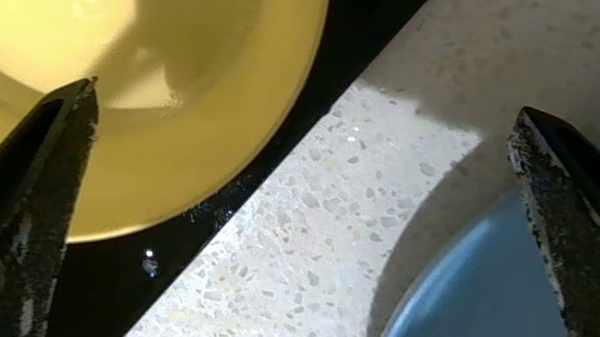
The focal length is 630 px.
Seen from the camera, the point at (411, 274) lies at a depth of 19.2 cm.
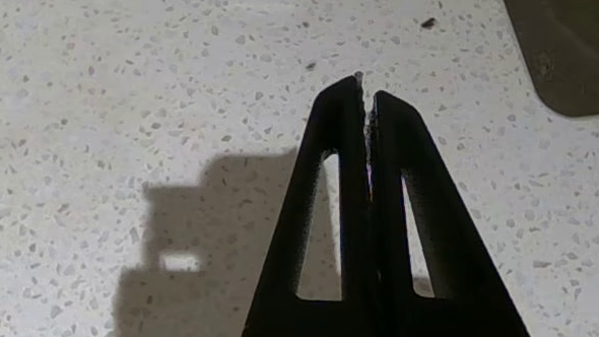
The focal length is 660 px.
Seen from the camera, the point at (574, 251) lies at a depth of 25.7 cm.
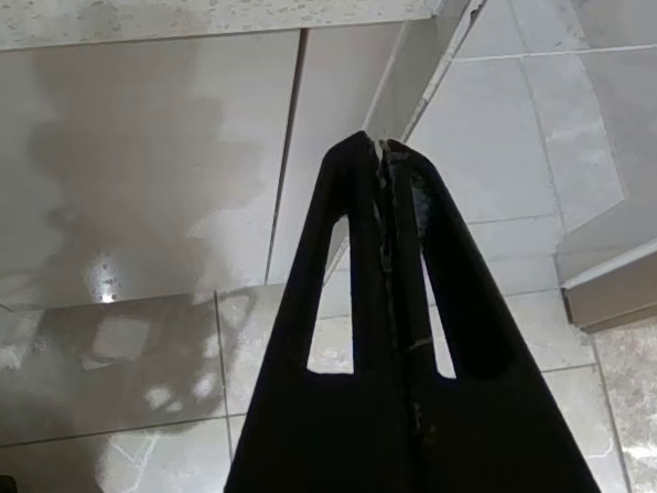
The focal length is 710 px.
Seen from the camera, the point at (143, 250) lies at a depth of 73.6 cm.
